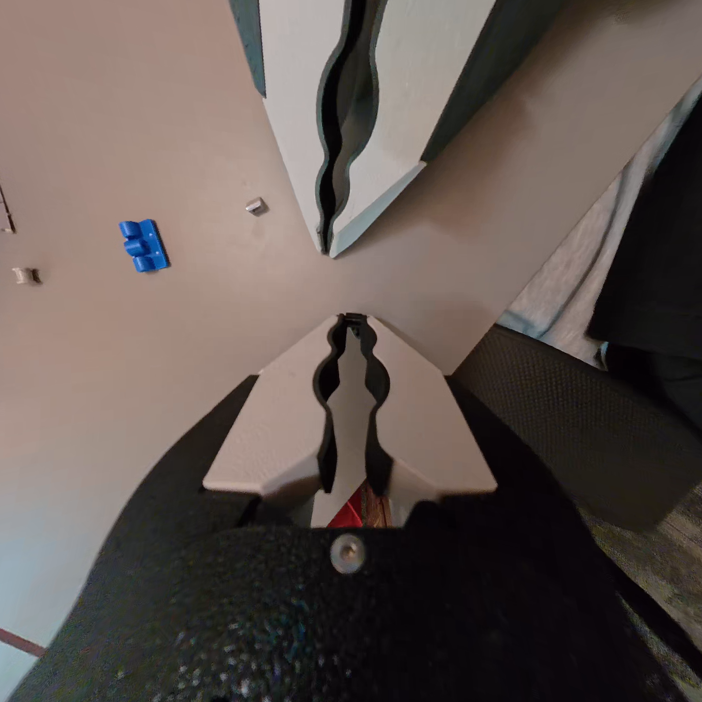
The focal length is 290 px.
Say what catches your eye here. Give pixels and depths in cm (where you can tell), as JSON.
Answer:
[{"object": "pale spool", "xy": [26, 275], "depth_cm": 15.2}, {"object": "black mesh chair", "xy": [569, 410]}, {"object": "small grey block", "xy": [255, 206], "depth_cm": 14.3}, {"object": "beige table", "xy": [190, 361], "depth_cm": 16.9}]

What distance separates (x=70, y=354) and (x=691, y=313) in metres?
0.36

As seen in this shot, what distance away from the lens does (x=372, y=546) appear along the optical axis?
0.167 feet

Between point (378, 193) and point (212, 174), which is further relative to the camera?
point (212, 174)

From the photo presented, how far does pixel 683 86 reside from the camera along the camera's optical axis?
0.449ft

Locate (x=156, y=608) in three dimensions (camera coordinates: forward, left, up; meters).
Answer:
(0.044, 0.029, -0.038)

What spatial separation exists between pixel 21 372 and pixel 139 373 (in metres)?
0.07

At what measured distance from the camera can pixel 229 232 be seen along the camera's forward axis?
15.3 cm

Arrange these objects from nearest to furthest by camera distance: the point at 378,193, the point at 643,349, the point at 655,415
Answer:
the point at 378,193, the point at 643,349, the point at 655,415

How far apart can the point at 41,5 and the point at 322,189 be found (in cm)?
15.2

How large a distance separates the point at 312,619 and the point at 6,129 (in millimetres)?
237

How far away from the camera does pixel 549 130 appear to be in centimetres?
14.2

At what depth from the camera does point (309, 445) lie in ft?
0.24

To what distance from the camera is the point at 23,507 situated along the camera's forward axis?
19.1 centimetres

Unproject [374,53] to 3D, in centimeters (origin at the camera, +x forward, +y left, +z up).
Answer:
(8.2, -0.7, 8.3)

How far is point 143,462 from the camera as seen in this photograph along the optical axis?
184 mm

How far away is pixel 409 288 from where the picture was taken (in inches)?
6.29

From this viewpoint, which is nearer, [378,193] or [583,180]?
[378,193]
